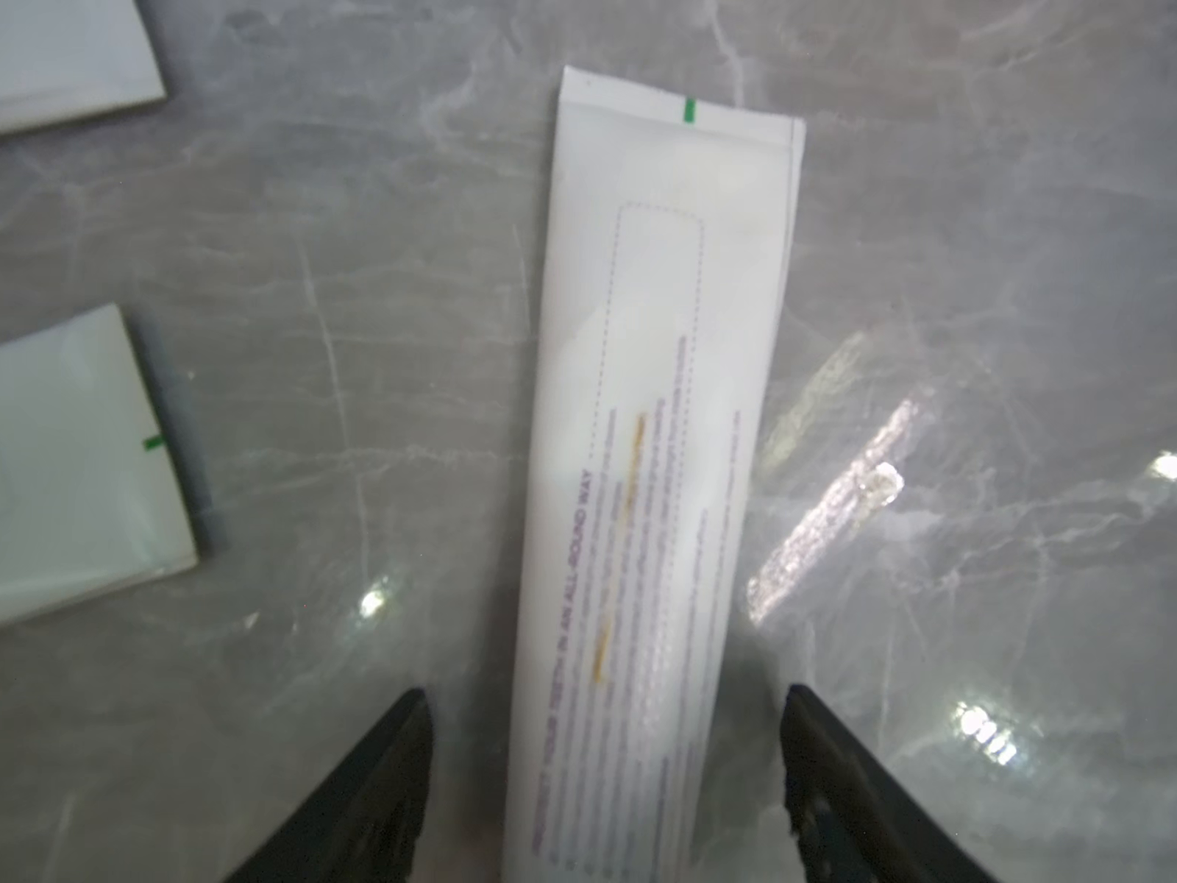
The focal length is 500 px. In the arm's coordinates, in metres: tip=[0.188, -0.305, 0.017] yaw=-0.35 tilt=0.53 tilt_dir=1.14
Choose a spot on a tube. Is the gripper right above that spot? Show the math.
Tube: at (654, 428)
Going straight down, the gripper lands at: (612, 713)
Gap right in the picture ≈ 0.007 m
Gap up in the picture ≈ 0.051 m
Picture right, in the arm's axes = (cos(yaw), sin(yaw)) = (cos(-0.35), sin(-0.35)) = (0.939, -0.343)
Picture up, in the arm's axes = (-sin(yaw), cos(yaw)) = (0.343, 0.939)
Move = gap right × picture right + gap up × picture up = 0.007 × (0.939, -0.343) + 0.051 × (0.343, 0.939) = (0.024, 0.045) m
Goal = tip + move = (0.188, -0.305) + (0.024, 0.045) = (0.212, -0.260) m
Distance to move = √(0.024² + 0.045²) = 0.051 m
Lined up (within 0.02 m)? 0.051 ≥ 0.02, so no
